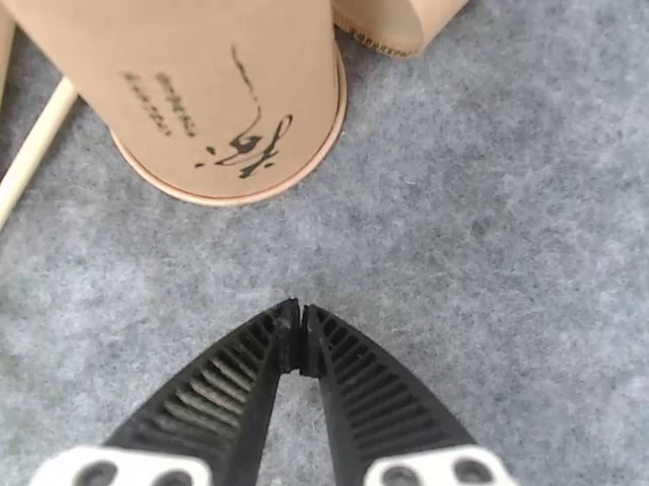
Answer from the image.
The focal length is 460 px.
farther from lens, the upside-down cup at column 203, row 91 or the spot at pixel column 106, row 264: spot at pixel column 106, row 264
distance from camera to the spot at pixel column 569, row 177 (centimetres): 14.4
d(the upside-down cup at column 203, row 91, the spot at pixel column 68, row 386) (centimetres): 10.0
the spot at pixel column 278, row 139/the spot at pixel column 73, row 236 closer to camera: spot at pixel column 278, row 139
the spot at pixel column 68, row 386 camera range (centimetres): 13.3
